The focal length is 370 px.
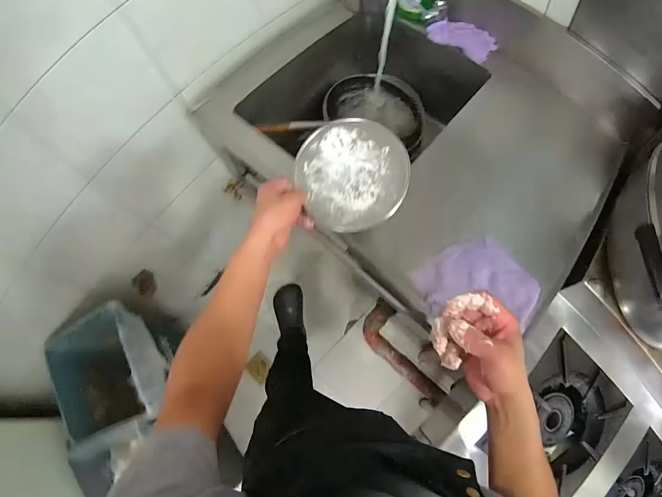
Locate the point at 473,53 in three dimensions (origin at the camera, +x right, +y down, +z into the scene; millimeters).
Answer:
(359, -481, 770)

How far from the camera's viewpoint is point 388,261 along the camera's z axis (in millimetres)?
651

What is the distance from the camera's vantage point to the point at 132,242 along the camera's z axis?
3.425 feet

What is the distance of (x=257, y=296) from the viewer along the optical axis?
457 millimetres

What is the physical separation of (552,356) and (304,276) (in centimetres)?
103.9

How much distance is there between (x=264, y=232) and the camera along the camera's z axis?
463mm

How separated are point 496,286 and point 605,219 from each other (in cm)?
30.8

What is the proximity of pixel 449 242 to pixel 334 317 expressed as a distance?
0.891 meters

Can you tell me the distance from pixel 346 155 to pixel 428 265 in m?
0.235

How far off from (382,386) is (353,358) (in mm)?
164

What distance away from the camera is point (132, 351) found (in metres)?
0.872

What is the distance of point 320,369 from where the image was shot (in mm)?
1448

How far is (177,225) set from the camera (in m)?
1.151

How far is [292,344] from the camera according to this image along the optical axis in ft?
3.915

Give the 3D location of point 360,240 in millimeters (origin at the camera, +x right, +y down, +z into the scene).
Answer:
(53, -15, 671)

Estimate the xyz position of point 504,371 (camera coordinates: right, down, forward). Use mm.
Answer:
(172, 119, 320)

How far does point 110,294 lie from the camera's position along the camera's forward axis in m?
1.013
